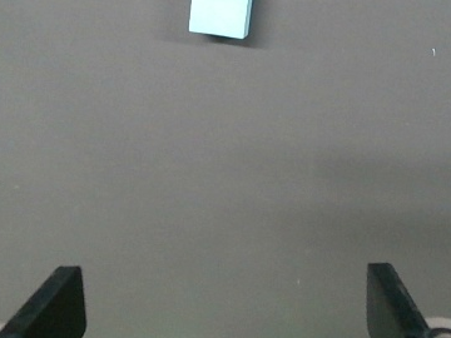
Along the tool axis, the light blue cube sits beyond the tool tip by 364 millimetres.
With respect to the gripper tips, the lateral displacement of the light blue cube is 28 millimetres left.
